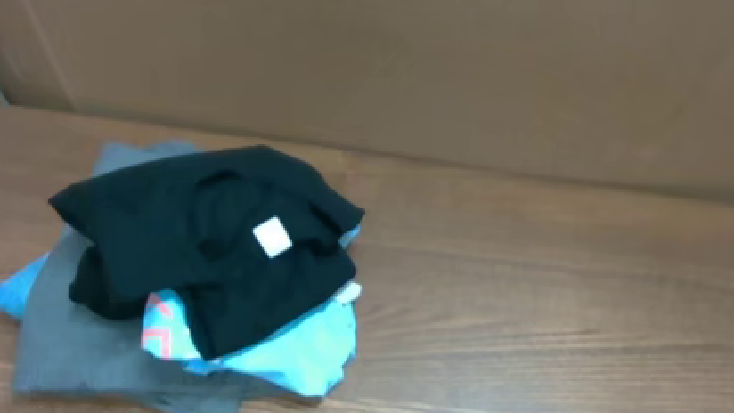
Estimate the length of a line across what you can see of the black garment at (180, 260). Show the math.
Actual size: about 27.9 cm
Endpoints: (71, 283), (357, 223)
Size in the image = sqrt((357 - 71)^2 + (283 - 223)^2) = 292 px
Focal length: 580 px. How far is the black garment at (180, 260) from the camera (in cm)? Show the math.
Depth = focal length * actual size / size in the image = 580 * 27.9 / 292 = 55.4 cm
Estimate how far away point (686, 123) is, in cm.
76.3
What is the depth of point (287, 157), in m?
0.668
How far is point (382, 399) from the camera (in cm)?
63.0
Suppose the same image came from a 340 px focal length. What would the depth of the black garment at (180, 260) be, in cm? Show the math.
Depth = focal length * actual size / size in the image = 340 * 27.9 / 292 = 32.5 cm
